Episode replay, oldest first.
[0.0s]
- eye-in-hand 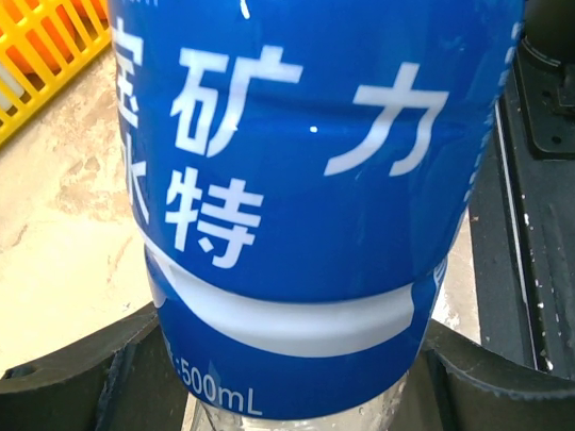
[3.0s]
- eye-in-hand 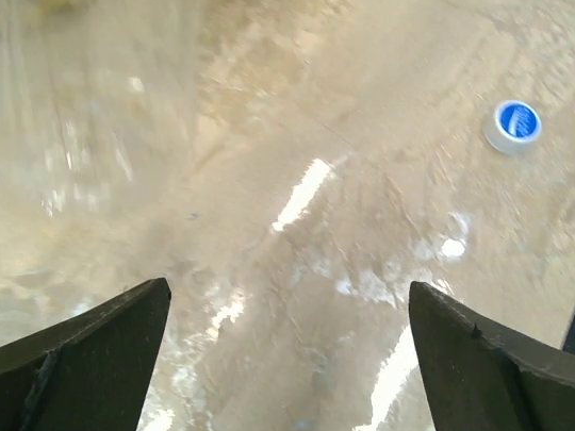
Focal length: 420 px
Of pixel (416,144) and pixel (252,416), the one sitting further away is pixel (416,144).
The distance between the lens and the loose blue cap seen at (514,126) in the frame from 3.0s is 24.8 cm.
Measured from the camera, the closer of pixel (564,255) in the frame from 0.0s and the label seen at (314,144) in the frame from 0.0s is the label seen at (314,144) in the frame from 0.0s.
